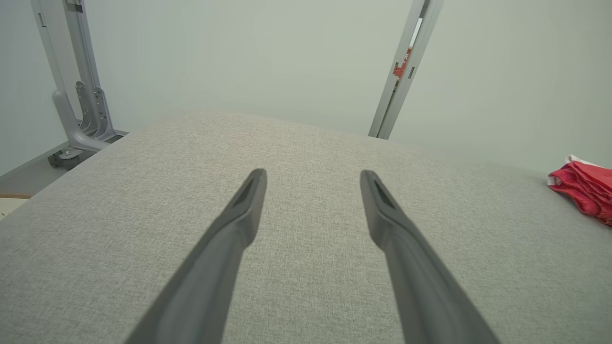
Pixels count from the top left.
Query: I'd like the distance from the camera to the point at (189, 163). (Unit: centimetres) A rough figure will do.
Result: Roughly 31 cm.
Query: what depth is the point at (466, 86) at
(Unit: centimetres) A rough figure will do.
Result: I'd say 72 cm.
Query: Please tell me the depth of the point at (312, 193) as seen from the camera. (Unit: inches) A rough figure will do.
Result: 12 in, roughly.
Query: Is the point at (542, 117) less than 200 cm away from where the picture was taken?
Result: Yep.
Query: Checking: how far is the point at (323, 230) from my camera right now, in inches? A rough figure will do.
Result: I'd say 10 in.
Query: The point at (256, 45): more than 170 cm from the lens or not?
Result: Nope.
